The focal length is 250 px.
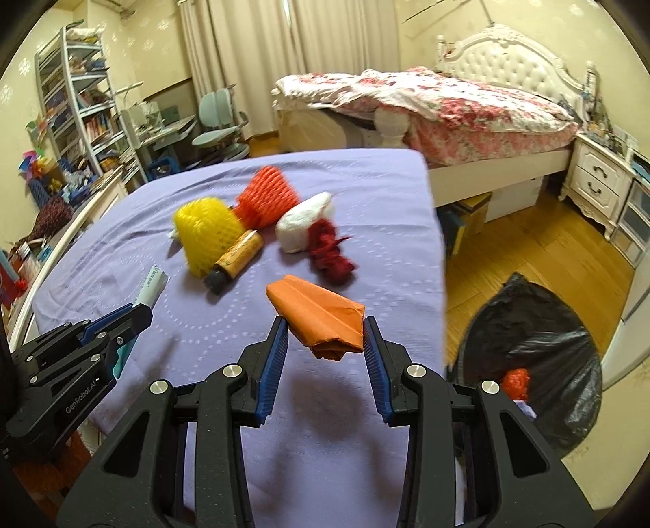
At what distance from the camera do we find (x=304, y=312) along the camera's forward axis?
0.113 meters

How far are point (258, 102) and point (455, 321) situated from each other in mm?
2793

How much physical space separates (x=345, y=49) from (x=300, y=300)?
322.1cm

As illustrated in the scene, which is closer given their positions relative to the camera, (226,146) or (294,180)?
(294,180)

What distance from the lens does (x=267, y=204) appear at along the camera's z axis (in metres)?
0.244

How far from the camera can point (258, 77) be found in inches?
82.86

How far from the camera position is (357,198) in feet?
0.964

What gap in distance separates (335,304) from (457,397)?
0.070 metres

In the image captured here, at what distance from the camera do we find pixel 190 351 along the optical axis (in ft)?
0.574

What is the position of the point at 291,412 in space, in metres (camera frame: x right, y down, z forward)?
(-0.021, 0.092, 0.133)

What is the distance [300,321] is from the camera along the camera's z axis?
0.363 ft

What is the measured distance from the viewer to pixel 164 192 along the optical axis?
462mm

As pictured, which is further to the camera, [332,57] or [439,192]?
[332,57]

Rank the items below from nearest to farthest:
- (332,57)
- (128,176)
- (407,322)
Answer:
(407,322) < (128,176) < (332,57)

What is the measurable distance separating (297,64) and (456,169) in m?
2.443

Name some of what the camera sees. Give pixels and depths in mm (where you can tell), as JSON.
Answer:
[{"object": "folded orange paper", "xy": [321, 317], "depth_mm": 112}, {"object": "black trash bag", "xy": [532, 353], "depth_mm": 280}, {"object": "dark red scrap", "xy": [329, 256], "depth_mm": 204}, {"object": "white nightstand", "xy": [597, 182]}, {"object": "bed", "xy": [447, 105], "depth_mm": 593}, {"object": "white wad", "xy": [303, 227], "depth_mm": 224}]

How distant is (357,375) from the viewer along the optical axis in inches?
5.73

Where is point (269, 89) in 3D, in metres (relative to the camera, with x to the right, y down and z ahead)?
(-0.623, -1.921, 2.243)
